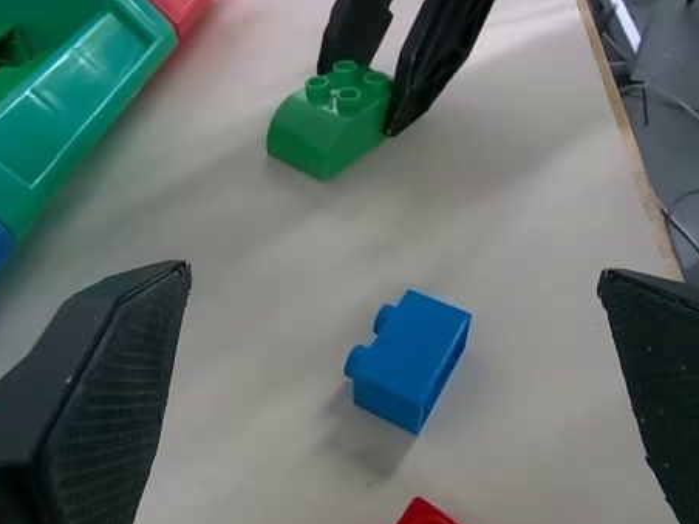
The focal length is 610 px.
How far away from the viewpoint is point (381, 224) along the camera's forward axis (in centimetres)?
22.3

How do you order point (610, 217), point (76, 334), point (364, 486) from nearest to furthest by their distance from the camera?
point (76, 334) < point (364, 486) < point (610, 217)

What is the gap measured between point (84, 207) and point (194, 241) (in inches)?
2.01

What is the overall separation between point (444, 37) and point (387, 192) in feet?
0.214

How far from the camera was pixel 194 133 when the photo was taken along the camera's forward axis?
266mm

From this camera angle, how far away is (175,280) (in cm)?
9.5

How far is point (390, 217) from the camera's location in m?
0.226

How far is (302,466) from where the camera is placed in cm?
16.2

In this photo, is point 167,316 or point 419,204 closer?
point 167,316

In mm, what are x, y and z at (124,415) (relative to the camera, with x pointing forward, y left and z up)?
(74, 27, -19)

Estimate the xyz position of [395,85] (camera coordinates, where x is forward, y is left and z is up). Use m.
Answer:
(0.245, -0.018, 0.072)

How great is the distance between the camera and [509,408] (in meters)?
0.172

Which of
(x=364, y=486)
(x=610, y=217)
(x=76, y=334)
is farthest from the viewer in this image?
(x=610, y=217)

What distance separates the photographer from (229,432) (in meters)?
0.168

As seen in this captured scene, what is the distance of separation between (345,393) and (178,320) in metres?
0.088

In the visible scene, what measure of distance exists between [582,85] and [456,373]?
17.3 centimetres

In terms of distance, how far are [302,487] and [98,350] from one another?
0.103 meters

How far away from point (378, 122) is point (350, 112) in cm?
1.5

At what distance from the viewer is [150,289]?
85 mm

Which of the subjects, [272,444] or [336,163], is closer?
[272,444]

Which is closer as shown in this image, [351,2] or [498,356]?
[498,356]

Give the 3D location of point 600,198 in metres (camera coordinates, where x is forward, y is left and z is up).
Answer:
(0.231, -0.096, 0.024)

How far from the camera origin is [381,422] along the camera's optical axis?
17.0 cm
